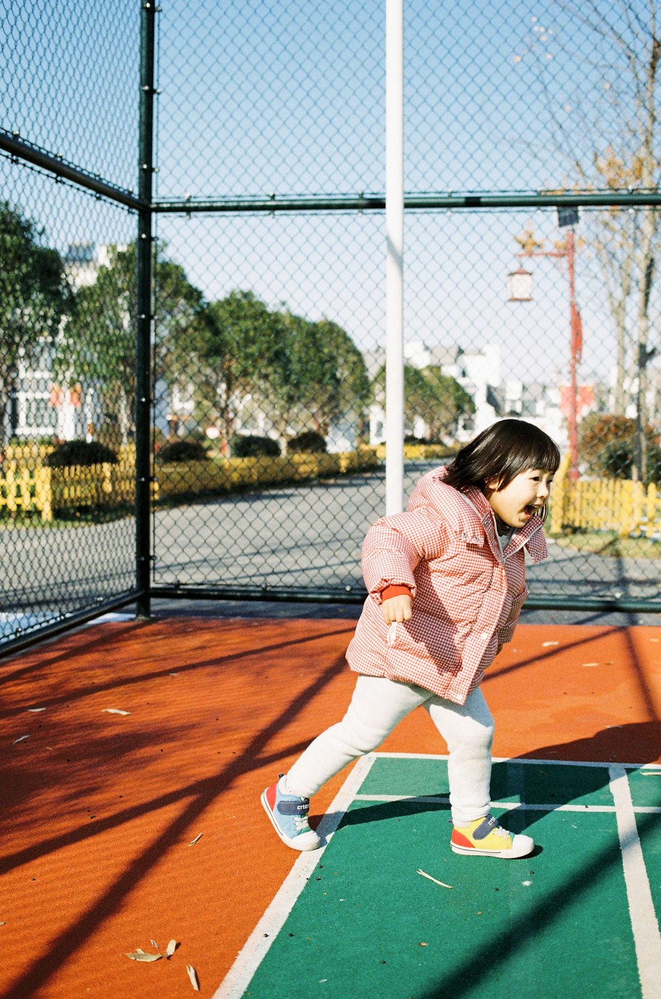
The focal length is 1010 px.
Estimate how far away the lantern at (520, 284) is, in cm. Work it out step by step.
Edges: (520, 267), (520, 301)
Real size ≈ 35.2 cm
Size in pixels = 301 - 267 = 34 px
Distance = focal length * real size / size in pixels = 1010 * 35.2 / 34 = 1045.6 cm
